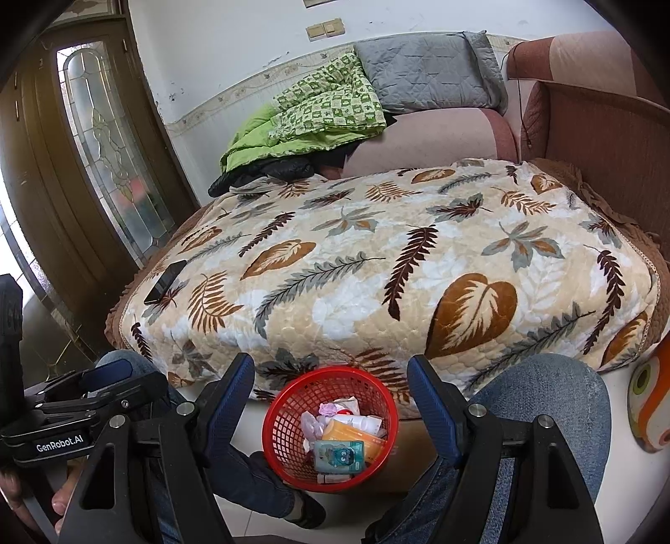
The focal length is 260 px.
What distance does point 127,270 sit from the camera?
95.4cm

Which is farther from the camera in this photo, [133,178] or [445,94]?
[133,178]

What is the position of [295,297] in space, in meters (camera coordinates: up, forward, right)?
(-0.013, 0.418, -0.057)

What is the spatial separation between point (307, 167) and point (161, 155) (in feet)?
3.133

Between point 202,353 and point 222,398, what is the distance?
0.452m

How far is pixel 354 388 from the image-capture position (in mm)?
420

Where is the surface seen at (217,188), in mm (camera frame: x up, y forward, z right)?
(437, 980, -492)

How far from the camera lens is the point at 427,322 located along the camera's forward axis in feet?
1.075

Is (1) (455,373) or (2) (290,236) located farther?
(2) (290,236)

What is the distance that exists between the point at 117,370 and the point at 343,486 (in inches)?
11.48

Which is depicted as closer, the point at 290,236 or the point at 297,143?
the point at 290,236

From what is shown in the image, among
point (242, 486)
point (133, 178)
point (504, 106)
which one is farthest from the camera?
point (133, 178)

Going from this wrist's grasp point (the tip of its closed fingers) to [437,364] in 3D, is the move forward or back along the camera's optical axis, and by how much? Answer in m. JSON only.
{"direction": "forward", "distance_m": 0.220}

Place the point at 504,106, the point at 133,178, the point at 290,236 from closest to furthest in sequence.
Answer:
1. the point at 290,236
2. the point at 504,106
3. the point at 133,178

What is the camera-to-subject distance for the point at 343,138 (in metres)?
0.833

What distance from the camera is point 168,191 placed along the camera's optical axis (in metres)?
1.189

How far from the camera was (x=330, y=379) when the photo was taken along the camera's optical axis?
0.420 meters

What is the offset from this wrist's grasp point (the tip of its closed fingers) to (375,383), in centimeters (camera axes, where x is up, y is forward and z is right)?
(-10.6, 23.6, 6.6)

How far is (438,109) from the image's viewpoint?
2.541ft

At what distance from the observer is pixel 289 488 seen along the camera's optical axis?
413 mm

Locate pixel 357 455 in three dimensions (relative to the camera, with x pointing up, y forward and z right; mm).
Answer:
(-254, 333, 42)

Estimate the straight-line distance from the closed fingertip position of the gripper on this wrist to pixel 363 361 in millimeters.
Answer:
270

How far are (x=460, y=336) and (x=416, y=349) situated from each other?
0.066 m

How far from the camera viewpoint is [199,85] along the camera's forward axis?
3.152 ft

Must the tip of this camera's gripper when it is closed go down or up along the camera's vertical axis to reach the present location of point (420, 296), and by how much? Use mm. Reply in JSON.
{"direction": "up", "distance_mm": 27}

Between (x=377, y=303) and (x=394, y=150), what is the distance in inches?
28.20

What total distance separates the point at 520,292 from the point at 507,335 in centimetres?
6.4
